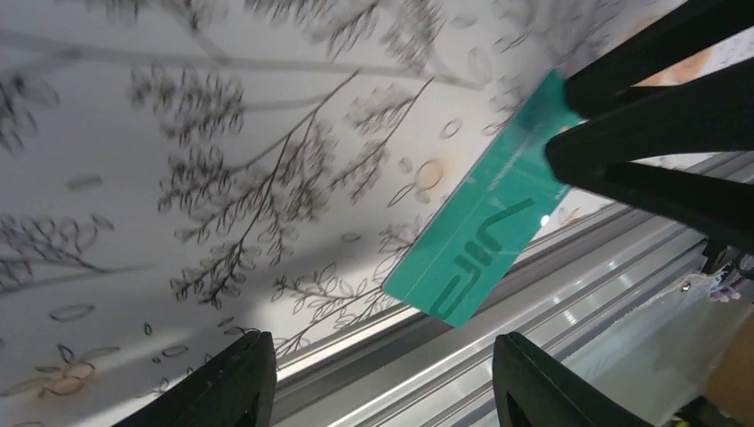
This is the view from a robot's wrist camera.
<question>Horizontal and vertical move so the jaws point at the teal-green card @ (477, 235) (inches)?</question>
<answer>1.2 to the right and 0.3 up</answer>
<question>Is the teal-green card beyond where the jaws end up after a 4 inches advance along their pointing direction?</question>
<answer>no</answer>
